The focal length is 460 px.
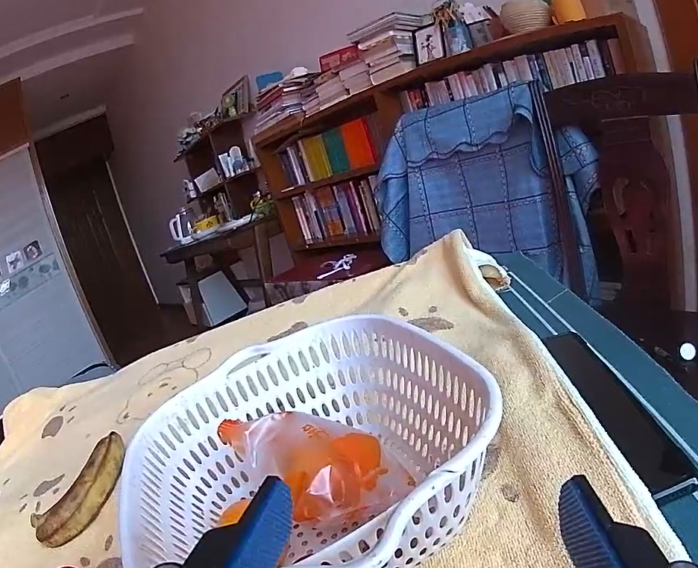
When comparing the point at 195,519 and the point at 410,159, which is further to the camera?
the point at 410,159

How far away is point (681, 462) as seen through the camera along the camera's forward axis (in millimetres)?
165

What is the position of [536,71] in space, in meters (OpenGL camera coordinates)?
(0.476, 0.602, -1.086)

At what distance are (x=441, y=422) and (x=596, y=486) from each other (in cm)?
8.2

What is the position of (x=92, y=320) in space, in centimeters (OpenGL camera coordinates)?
(-212.6, -20.4, -337.1)

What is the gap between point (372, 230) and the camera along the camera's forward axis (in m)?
1.82

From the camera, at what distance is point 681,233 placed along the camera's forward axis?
1065 millimetres

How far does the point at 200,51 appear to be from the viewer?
8.660 feet

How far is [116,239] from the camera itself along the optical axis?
5140 mm

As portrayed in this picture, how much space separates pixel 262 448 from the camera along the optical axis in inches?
8.12

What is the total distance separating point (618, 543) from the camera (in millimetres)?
68

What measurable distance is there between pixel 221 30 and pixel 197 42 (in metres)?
0.35

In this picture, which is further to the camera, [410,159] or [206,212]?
[206,212]

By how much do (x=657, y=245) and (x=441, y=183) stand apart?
58.4 centimetres

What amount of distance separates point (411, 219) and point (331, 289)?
837 mm

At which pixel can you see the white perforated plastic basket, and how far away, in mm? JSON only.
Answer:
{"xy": [427, 370], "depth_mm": 224}

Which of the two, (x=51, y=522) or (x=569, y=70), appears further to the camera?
(x=569, y=70)

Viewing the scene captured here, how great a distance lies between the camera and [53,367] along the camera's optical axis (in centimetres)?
309.6
